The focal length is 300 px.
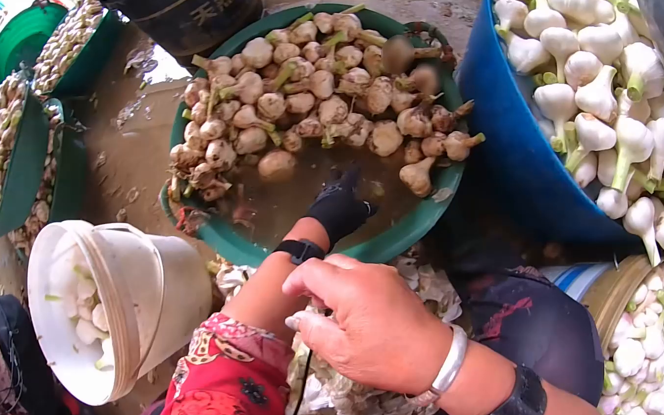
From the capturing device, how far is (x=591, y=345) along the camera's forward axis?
171 mm

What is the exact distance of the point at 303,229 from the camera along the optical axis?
360 mm

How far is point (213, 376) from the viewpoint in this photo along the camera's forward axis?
195mm

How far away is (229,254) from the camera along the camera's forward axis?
489 millimetres

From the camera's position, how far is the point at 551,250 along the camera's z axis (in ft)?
1.705

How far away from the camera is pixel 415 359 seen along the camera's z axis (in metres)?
0.145

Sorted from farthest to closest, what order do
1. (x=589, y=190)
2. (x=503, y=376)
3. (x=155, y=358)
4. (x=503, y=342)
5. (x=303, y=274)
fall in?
(x=155, y=358) → (x=589, y=190) → (x=503, y=342) → (x=303, y=274) → (x=503, y=376)

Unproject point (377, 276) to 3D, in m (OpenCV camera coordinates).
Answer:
(0.027, 0.041, 0.174)

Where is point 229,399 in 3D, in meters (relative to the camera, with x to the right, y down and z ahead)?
(-0.080, 0.138, 0.179)

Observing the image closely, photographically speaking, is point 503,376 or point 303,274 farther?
point 303,274

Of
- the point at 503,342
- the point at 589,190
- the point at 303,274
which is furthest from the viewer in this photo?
the point at 589,190

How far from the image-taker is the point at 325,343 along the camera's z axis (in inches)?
6.76

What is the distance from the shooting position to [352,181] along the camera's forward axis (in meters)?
0.450

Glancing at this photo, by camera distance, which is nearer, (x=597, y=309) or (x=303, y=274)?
(x=303, y=274)

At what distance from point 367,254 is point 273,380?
275mm

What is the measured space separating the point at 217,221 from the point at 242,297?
11.21 inches

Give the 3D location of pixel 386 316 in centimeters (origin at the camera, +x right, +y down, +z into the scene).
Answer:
(2.9, 6.0, 15.7)

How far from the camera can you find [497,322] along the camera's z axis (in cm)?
26.4

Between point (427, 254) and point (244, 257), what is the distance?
0.358m

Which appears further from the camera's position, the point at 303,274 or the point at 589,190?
the point at 589,190

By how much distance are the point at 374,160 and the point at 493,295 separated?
31.6cm

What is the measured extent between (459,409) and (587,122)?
1.022 ft

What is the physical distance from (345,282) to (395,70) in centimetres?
45.1
